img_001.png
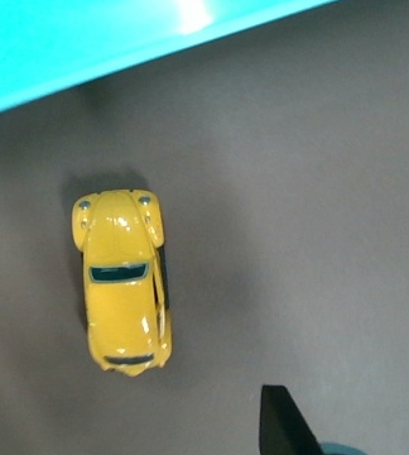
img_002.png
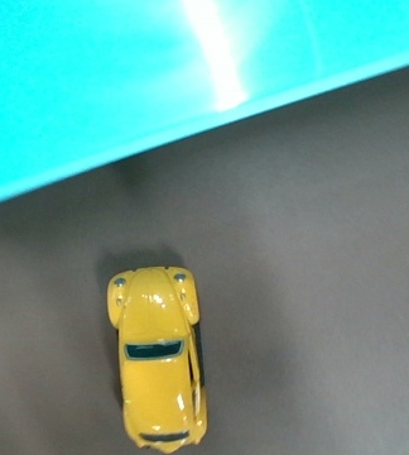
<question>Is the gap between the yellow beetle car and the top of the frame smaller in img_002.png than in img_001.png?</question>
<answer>No</answer>
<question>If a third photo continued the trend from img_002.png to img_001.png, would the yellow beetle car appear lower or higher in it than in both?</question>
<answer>Higher</answer>
